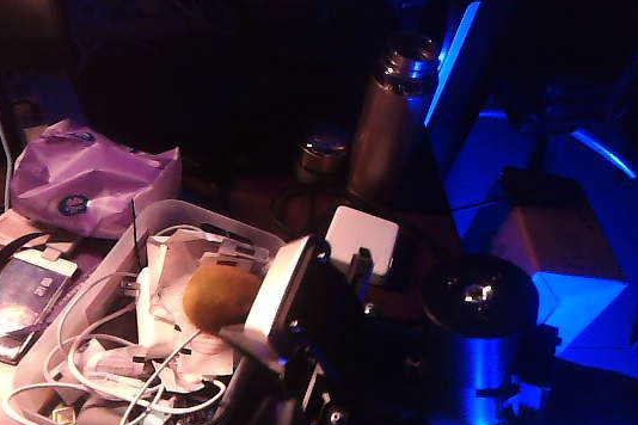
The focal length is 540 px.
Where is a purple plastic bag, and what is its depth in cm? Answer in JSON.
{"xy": [78, 180], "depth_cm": 53.0}
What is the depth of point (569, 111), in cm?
168.1
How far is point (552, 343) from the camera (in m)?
0.306
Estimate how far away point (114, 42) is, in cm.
80.7
